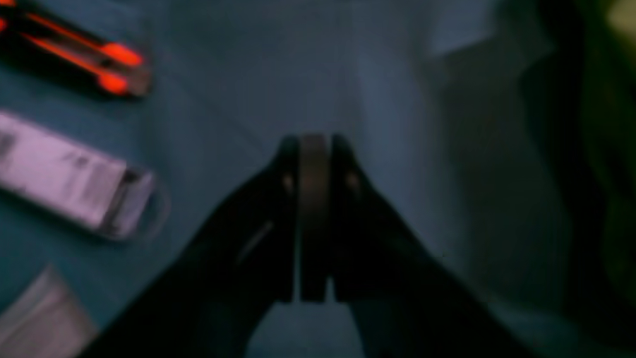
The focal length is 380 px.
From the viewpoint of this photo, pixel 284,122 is 10 in away.
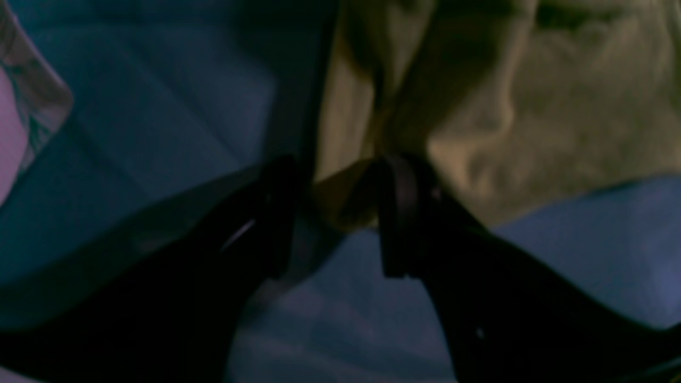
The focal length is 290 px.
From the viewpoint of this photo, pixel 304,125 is 4 in away.
